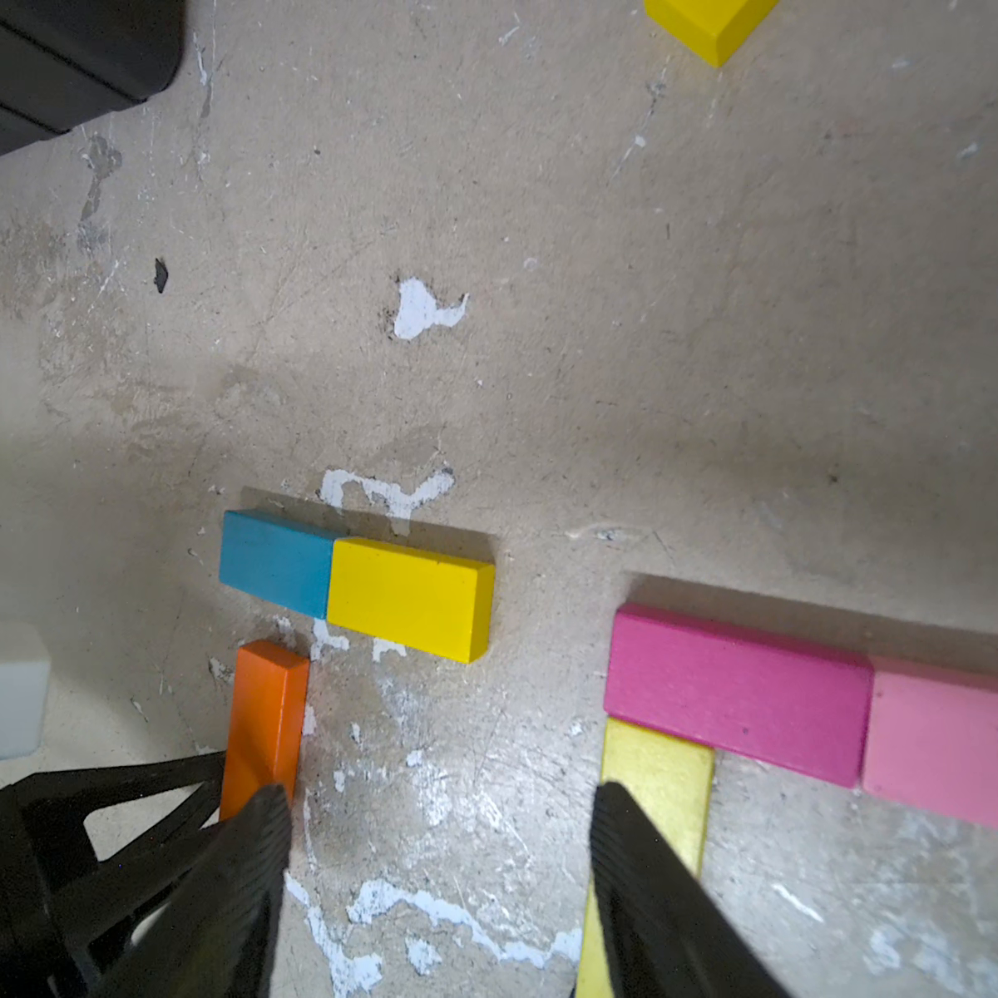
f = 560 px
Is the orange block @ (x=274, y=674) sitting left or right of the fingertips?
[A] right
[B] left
B
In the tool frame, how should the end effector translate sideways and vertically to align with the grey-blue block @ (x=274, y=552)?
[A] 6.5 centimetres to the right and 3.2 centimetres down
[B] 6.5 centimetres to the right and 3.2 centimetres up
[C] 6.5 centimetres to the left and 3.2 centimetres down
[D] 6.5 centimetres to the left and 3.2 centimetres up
C
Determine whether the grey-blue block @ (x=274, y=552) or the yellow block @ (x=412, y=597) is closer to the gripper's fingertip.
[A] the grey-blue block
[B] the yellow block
B
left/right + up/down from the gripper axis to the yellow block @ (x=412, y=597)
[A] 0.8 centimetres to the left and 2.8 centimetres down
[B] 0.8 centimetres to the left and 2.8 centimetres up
A
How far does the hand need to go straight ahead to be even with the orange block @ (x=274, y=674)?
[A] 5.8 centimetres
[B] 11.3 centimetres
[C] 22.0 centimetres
B
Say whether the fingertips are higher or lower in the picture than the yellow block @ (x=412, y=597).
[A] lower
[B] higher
A
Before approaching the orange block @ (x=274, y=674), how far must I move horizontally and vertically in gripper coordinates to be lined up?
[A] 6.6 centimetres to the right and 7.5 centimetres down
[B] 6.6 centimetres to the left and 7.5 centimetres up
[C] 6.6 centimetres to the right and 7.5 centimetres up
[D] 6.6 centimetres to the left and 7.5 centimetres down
D
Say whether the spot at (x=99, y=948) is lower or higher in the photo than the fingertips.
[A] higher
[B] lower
B
